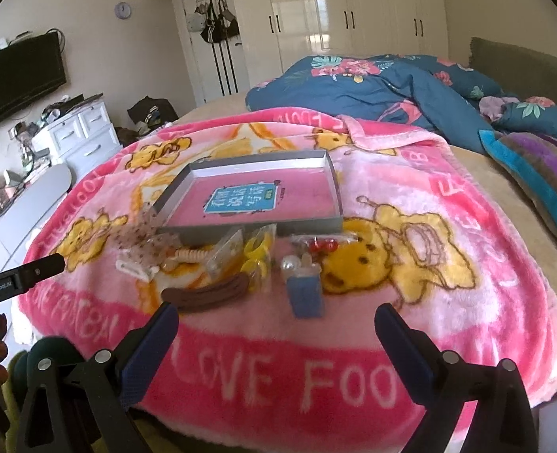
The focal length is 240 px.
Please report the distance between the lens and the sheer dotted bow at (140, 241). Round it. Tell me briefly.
It's 28 centimeters away.
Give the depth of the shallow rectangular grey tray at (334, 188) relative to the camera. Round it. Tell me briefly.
Roughly 38 centimeters from the viewpoint.
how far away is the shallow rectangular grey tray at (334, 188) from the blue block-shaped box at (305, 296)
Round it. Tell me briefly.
~21 centimeters
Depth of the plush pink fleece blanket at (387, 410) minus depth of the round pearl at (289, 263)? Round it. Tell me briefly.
Something like -11 centimeters.
